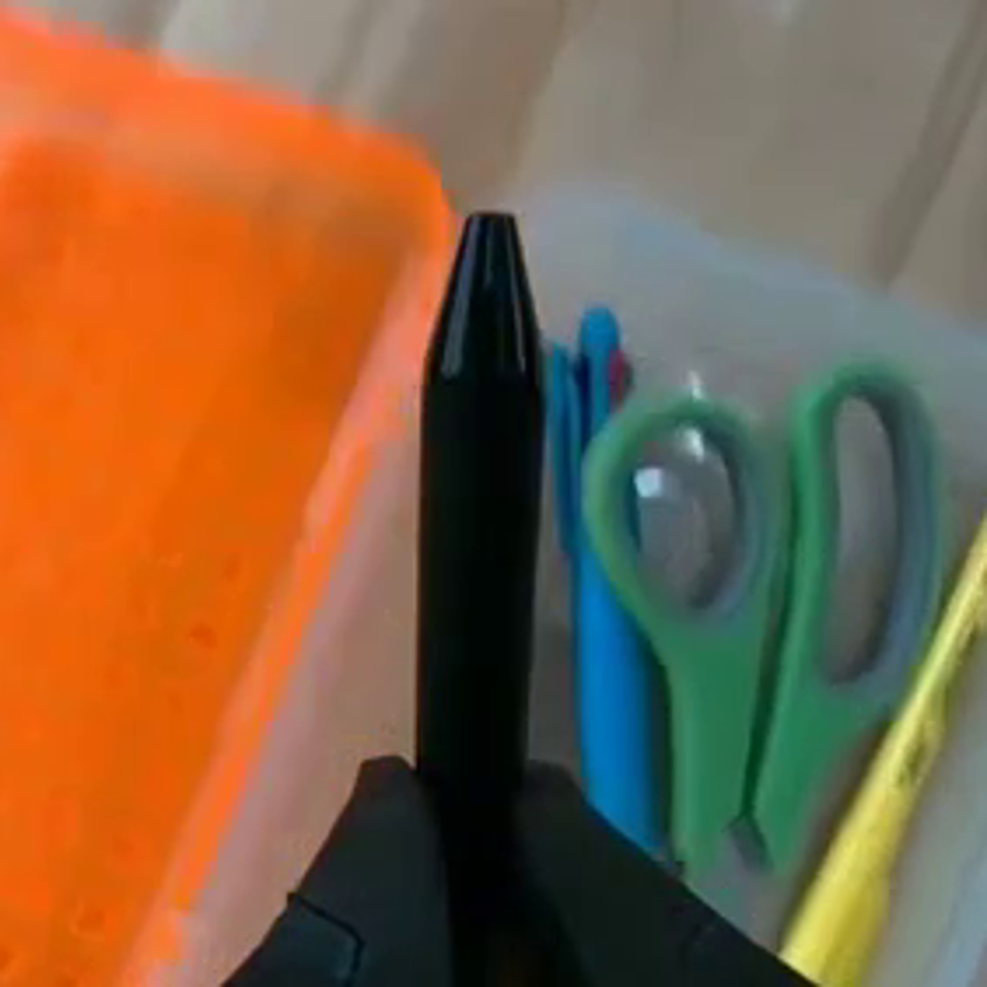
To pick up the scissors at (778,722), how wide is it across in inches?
2.4 in.
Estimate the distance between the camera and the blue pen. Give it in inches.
9.2 in.
